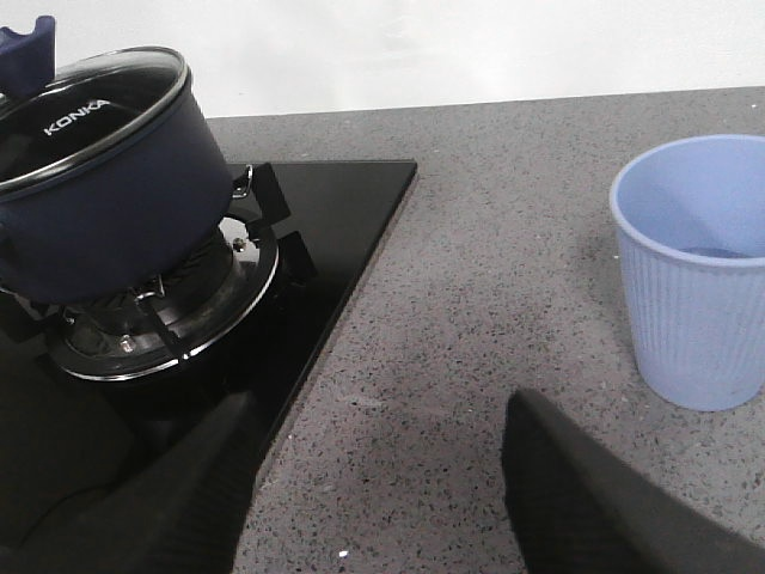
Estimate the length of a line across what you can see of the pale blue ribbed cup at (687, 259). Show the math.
Real span ≈ 12.1 cm
Edges: (687, 139), (687, 407)
Span in the image = 407 − 139 = 268 px
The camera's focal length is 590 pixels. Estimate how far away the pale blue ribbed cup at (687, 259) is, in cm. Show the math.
Depth = focal length × real span / span in the image = 590 × 12.1 / 268 = 26.6 cm
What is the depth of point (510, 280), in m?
0.372
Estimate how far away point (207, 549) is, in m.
0.065
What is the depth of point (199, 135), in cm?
35.5
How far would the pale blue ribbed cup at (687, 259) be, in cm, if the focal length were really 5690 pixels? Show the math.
Depth = focal length × real span / span in the image = 5690 × 12.1 / 268 = 256.9 cm
